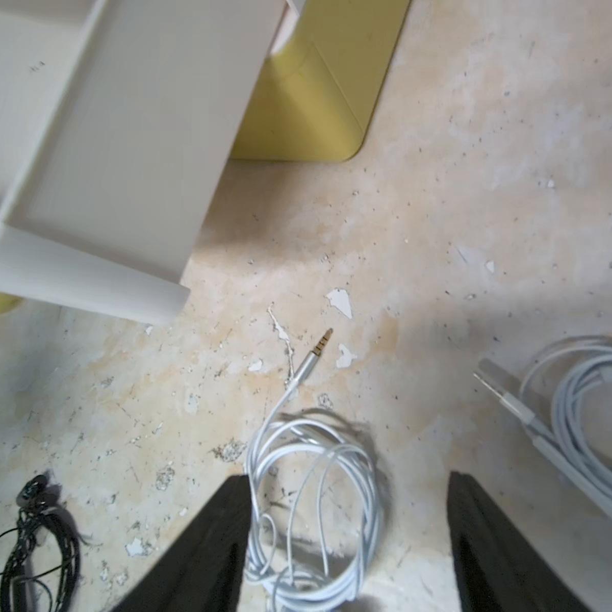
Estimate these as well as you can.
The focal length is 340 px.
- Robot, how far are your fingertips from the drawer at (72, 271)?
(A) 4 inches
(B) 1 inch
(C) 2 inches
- (A) 4 inches
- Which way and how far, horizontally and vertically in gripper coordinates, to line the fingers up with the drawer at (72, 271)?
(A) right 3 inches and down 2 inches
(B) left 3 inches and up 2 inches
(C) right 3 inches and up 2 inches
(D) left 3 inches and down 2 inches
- (B) left 3 inches and up 2 inches
